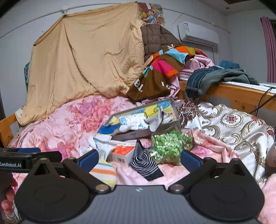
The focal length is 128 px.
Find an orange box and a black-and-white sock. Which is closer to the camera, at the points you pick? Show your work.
Orange box: at (122, 153), depth ~ 37.5 cm
Black-and-white sock: at (145, 163), depth ~ 33.5 cm
Comparison: 33.5 < 37.5
Closer: black-and-white sock
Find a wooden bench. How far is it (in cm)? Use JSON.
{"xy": [242, 95], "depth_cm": 37.1}
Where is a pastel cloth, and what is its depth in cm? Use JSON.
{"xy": [103, 172], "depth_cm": 23.8}
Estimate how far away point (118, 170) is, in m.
0.34
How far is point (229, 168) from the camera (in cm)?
6.5
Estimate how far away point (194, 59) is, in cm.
74.4
